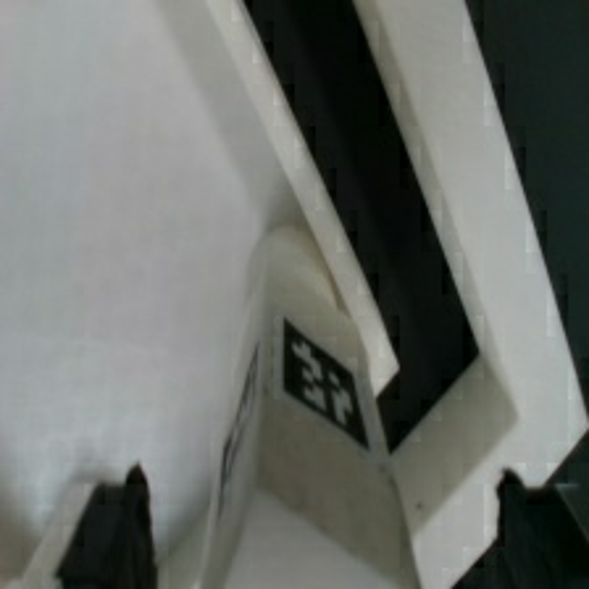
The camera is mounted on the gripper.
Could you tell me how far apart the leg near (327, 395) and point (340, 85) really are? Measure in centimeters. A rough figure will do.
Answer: about 7 cm
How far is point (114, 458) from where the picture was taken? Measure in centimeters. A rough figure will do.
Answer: about 16 cm
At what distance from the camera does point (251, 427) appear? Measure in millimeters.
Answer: about 80 mm
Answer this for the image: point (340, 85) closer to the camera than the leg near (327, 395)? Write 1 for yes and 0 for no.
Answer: 0
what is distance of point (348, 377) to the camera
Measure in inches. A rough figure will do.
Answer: about 4 in
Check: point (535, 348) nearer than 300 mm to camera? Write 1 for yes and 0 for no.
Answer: 1
